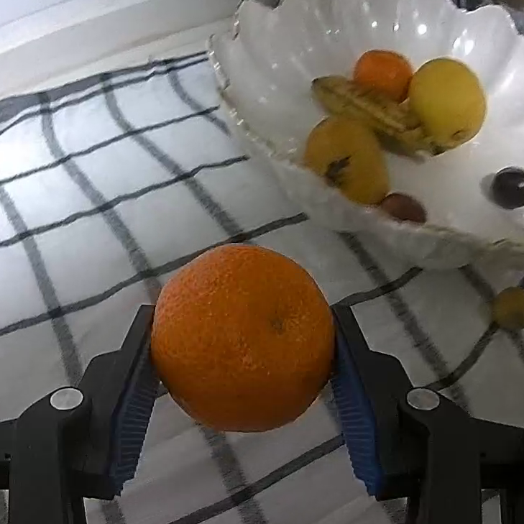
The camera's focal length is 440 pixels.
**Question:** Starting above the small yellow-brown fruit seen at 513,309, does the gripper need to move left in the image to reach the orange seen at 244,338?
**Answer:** Yes

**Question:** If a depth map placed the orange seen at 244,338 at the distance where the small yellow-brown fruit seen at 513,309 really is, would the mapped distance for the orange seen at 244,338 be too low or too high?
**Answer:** Too high

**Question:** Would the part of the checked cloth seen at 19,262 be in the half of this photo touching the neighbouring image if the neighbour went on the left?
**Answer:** Yes

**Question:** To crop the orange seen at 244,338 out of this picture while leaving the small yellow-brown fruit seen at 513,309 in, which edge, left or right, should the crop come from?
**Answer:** Left

